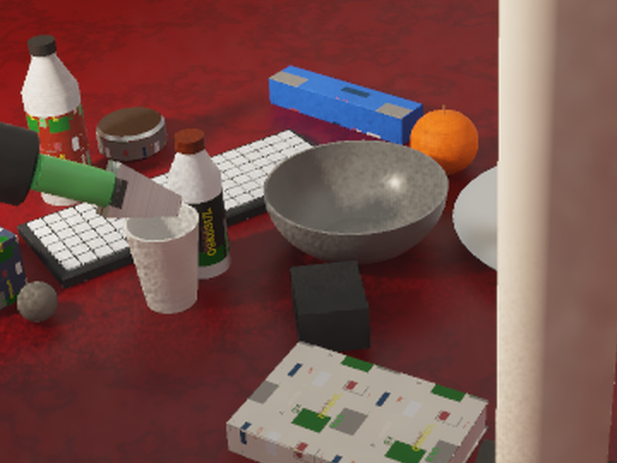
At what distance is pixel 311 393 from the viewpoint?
1033 millimetres

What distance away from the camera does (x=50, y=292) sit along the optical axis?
3.851 feet

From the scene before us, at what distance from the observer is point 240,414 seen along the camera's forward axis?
39.98 inches

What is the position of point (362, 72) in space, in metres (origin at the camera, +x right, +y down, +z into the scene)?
(0.072, -0.212, 1.618)

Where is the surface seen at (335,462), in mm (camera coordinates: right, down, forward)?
(20, 181, 963)

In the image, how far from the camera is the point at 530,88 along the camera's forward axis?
0.522 m

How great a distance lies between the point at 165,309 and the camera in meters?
1.185

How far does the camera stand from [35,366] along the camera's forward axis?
1130 millimetres

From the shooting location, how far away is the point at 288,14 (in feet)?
5.915

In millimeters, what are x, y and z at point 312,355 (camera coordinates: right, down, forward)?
(3, 109, 1075)

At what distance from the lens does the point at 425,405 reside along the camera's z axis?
101.4cm

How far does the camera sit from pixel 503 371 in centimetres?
64.3
